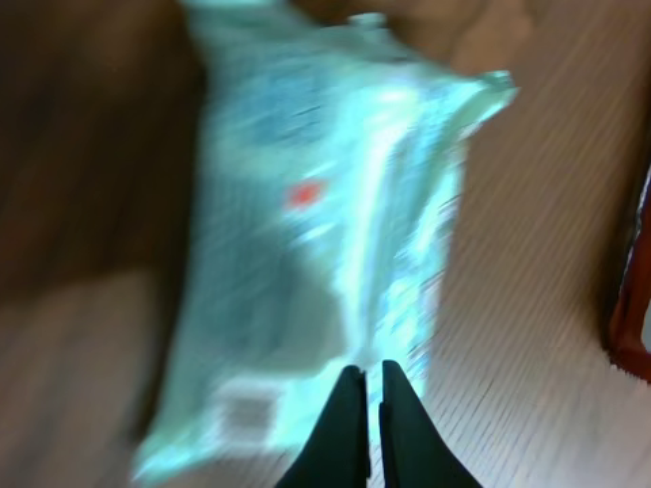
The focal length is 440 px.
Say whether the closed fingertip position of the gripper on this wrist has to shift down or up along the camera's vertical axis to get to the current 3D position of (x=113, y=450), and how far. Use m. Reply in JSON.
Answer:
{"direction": "down", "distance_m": 0.023}

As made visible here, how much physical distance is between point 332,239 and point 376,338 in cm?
4.1

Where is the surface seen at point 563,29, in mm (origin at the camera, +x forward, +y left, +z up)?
(165, -94, 85)

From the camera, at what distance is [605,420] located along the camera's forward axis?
0.22 metres

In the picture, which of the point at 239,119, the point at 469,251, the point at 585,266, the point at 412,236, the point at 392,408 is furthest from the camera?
the point at 585,266

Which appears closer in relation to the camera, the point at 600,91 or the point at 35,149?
the point at 35,149

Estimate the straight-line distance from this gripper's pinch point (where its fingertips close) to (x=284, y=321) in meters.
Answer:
0.03

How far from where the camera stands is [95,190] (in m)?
0.11

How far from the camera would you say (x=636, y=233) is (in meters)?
0.20

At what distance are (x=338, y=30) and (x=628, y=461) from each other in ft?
0.91

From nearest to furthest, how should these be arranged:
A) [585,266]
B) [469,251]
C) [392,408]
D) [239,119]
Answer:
1. [392,408]
2. [239,119]
3. [469,251]
4. [585,266]

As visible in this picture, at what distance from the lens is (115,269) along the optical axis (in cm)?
11.9

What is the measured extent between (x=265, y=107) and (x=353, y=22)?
0.05 meters

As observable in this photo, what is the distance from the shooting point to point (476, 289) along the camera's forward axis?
17.0 cm

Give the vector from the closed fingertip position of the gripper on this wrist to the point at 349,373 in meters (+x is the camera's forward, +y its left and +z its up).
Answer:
(-0.006, 0.002, 0.008)

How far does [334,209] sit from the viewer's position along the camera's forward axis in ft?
0.37

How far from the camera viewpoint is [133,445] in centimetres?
12.9

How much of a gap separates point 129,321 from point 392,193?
3.16 inches

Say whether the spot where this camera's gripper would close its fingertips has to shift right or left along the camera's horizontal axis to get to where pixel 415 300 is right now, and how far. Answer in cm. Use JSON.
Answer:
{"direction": "right", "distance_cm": 2.3}

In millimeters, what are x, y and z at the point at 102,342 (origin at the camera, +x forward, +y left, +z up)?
(121, 59, -26)

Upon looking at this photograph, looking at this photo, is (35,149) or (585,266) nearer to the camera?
(35,149)

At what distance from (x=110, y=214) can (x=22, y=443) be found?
6.3cm

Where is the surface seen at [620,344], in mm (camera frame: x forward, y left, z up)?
(198, -140, -48)

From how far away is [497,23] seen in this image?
0.499 ft

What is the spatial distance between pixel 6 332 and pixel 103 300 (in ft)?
0.07

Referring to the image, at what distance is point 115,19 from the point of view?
4.30 inches

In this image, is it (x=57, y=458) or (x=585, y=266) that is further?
(x=585, y=266)
